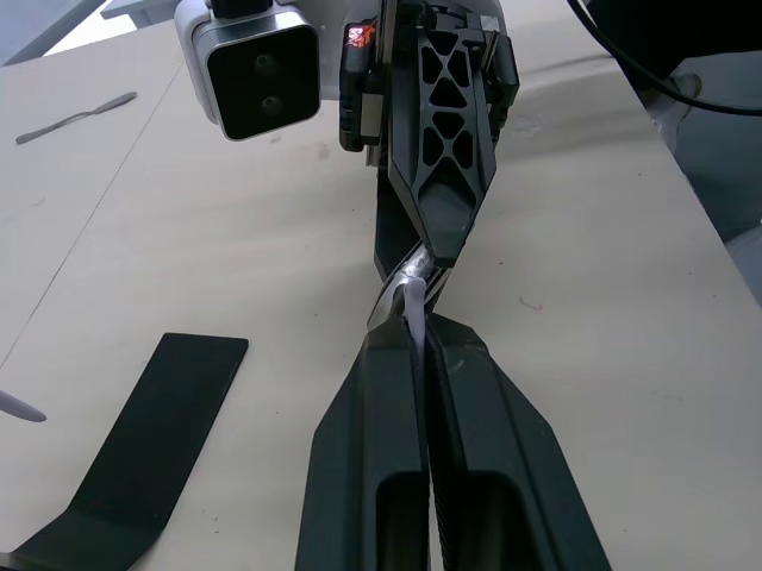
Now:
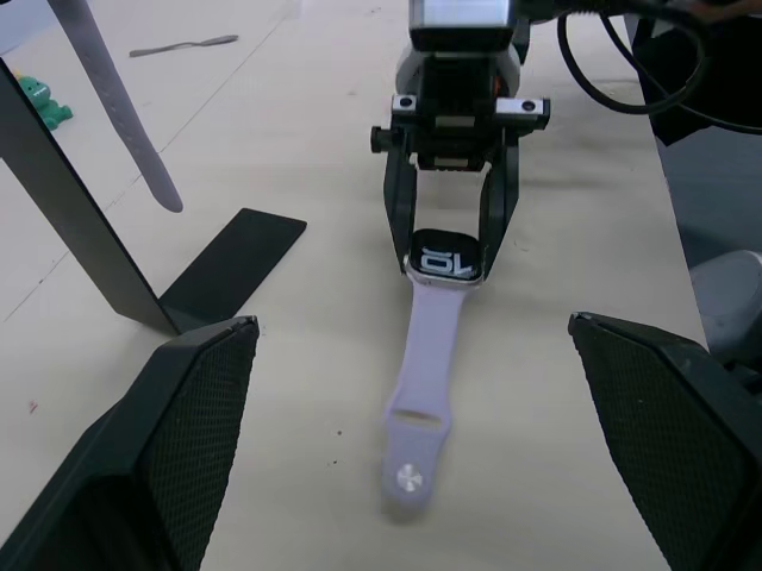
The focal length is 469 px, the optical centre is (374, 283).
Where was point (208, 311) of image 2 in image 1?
[136, 513]
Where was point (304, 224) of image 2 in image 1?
[244, 343]
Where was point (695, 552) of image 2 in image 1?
on the gripper
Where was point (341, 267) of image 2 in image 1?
[300, 402]
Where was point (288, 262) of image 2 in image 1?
[232, 406]
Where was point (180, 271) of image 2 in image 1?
[97, 447]
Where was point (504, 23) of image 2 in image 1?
moved
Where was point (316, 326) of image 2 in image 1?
[282, 511]
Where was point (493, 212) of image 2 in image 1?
moved
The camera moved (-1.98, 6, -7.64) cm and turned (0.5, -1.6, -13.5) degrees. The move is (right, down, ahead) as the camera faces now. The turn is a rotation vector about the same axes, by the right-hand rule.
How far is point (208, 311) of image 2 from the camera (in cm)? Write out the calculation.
Match in image 1: (136, 513)
Lens distortion: small
Without the rotation = (136, 513) rotated by (-0.5, 1.6, 13.5) degrees = (105, 455)
Disparity in y = 455 - 311 = 144 px
Pixels from centre = 455 - 283 = 172 px
Depth = (focal length * move down - pixels from centre * move ahead) / disparity = (469 * 6 - 172 * (-7.64)) / 144 = (2814 - (-1314.08)) / 144 = 4128.08 / 144 = 28.7 cm
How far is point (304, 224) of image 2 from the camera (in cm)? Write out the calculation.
Match in image 1: (244, 343)
Lens distortion: small
Without the rotation = (244, 343) rotated by (-0.5, 1.6, 13.5) degrees = (247, 316)
Disparity in y = 316 - 224 = 92 px
Pixels from centre = 316 - 283 = 33 px
Depth = (focal length * move down - pixels from centre * move ahead) / disparity = (469 * 6 - 33 * (-7.64)) / 92 = (2814 - (-252.12)) / 92 = 3066.12 / 92 = 33.3 cm
